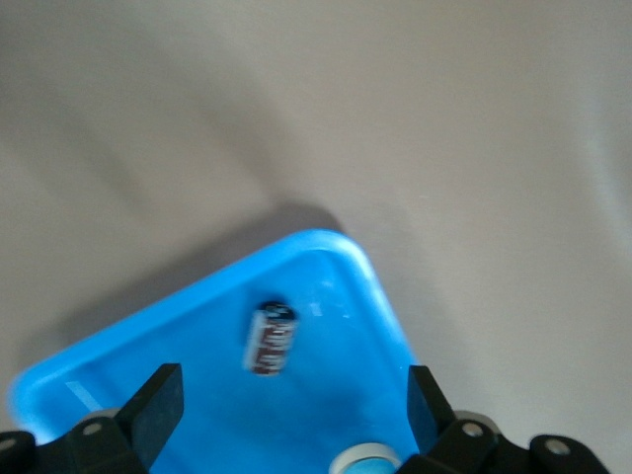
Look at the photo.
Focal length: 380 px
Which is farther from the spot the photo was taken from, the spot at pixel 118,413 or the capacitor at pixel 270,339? the capacitor at pixel 270,339
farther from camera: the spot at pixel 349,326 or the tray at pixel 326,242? the spot at pixel 349,326
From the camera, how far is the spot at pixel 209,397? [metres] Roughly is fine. 0.30 m
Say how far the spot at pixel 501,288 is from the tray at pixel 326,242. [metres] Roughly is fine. 0.16 m
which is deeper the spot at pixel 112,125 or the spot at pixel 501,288 the spot at pixel 501,288
